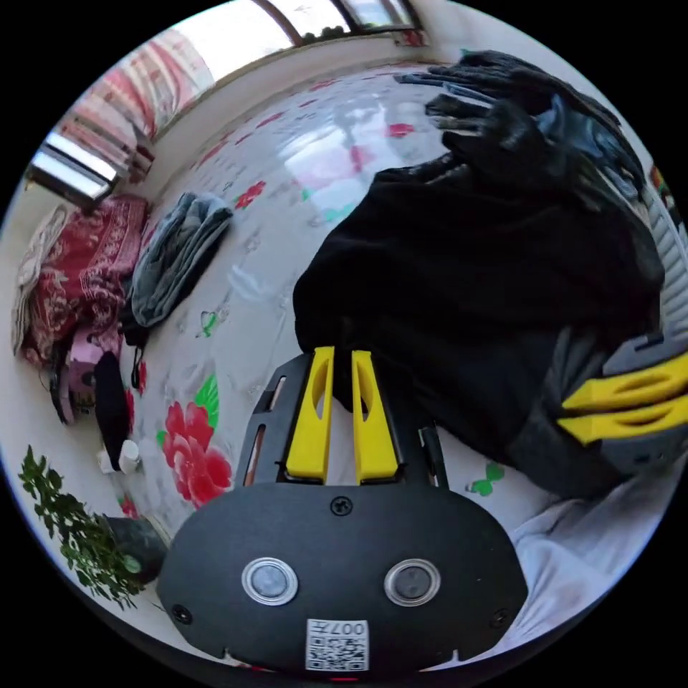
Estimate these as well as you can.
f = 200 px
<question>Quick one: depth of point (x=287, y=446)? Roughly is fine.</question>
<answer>7 centimeters</answer>
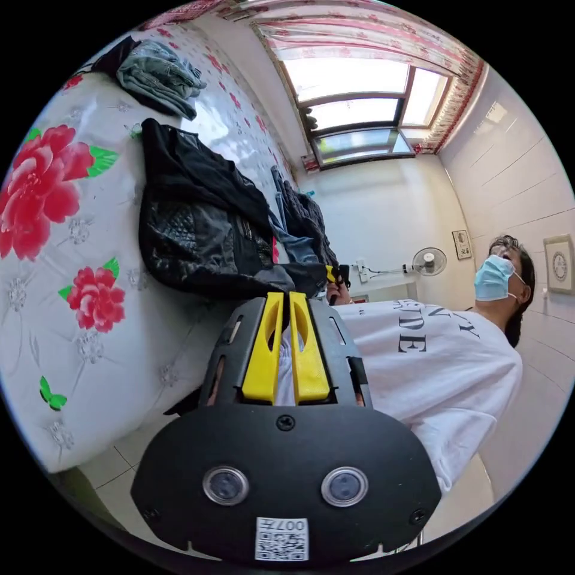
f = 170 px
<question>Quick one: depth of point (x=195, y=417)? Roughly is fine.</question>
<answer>4 centimeters</answer>
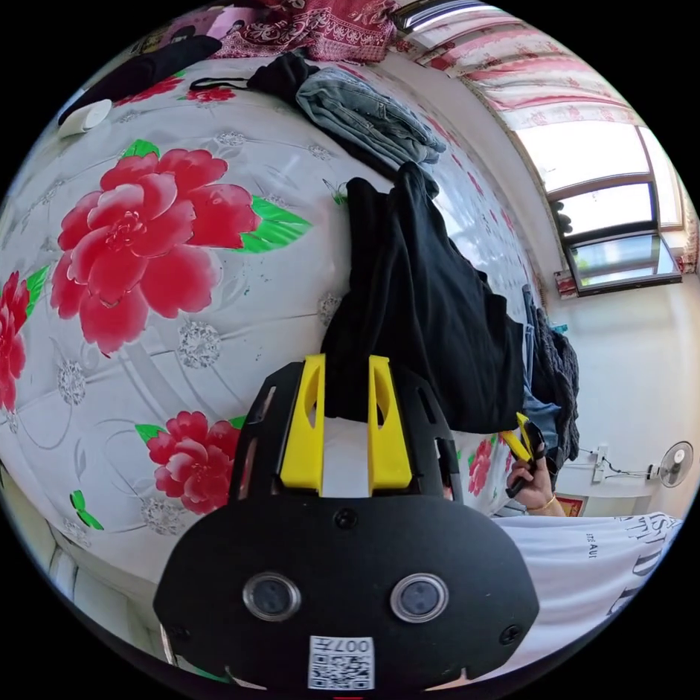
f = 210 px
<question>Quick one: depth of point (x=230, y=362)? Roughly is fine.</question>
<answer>14 centimeters</answer>
